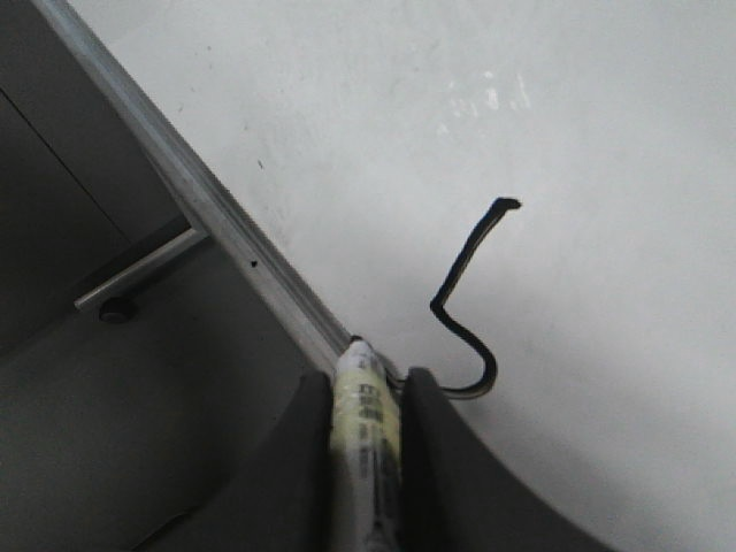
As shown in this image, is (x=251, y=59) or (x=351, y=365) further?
(x=251, y=59)

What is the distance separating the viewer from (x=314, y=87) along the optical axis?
0.672ft

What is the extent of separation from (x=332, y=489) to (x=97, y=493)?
3.789 feet

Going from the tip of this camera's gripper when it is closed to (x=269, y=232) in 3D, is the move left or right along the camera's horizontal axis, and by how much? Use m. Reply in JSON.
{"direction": "left", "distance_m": 0.042}

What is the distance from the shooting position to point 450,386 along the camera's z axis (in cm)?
18.7

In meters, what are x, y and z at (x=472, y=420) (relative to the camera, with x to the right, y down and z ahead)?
(0.032, 0.051, 0.184)

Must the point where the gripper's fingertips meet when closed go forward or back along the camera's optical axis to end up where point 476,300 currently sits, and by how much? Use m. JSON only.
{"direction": "forward", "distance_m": 0.061}

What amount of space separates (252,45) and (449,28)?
0.294ft

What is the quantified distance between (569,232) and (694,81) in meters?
0.046

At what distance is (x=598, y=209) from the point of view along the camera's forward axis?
0.150 meters

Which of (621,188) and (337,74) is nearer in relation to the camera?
(621,188)

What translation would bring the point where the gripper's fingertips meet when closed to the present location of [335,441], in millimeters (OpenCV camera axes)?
(-7, -1, -19)

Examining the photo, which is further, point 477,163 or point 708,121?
point 477,163

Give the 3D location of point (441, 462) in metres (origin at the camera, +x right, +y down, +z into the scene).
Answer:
(0.010, 0.028, 0.080)

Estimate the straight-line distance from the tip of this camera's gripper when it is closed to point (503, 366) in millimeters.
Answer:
71

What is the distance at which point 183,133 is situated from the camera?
255mm

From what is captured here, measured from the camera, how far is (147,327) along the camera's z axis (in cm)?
108.2

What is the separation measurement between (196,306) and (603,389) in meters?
0.919

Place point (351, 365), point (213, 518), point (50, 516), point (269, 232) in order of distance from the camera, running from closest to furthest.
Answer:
point (213, 518), point (351, 365), point (269, 232), point (50, 516)

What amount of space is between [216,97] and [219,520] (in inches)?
8.11

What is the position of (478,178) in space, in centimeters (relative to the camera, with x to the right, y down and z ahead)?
(3.2, -2.6, 17.0)

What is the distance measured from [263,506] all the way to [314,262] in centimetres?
14.5

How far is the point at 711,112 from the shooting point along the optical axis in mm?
131

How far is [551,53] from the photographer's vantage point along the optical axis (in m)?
0.152

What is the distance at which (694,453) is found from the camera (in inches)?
5.72

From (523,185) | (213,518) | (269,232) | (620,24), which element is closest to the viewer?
(213,518)

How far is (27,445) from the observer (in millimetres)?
1138
